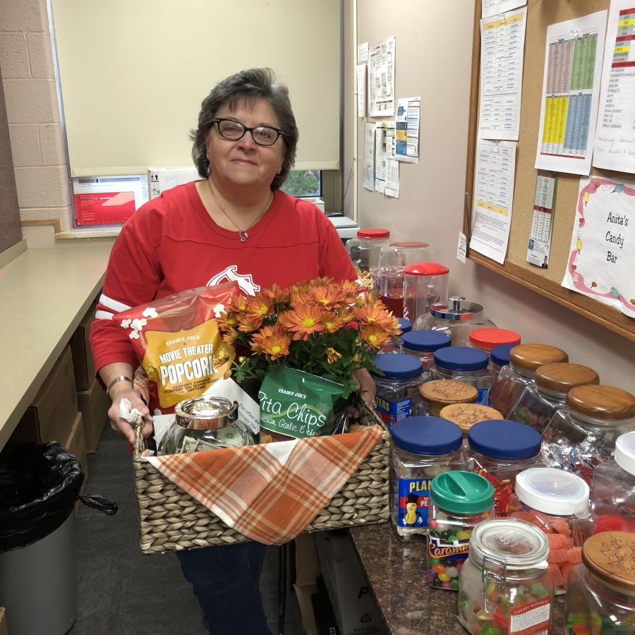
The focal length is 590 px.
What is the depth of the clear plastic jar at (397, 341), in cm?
162.0
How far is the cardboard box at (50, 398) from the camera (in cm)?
237.7
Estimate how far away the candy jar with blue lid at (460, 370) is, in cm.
134.1
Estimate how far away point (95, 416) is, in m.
3.000
